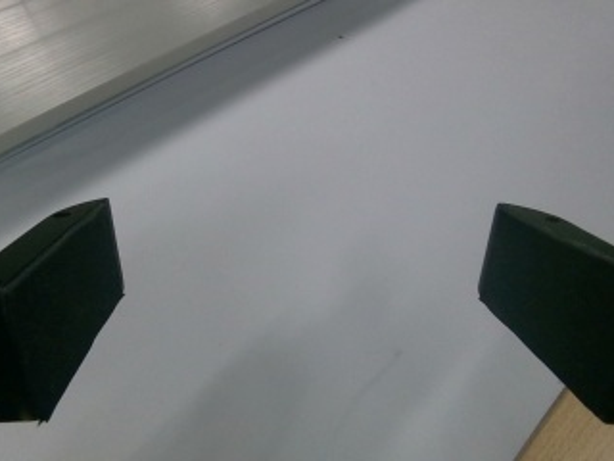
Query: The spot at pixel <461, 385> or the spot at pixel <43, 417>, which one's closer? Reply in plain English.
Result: Should be the spot at pixel <43, 417>.
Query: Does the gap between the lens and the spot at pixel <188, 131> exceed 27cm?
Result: no
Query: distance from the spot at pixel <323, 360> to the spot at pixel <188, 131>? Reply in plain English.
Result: Estimated: 13.5cm.
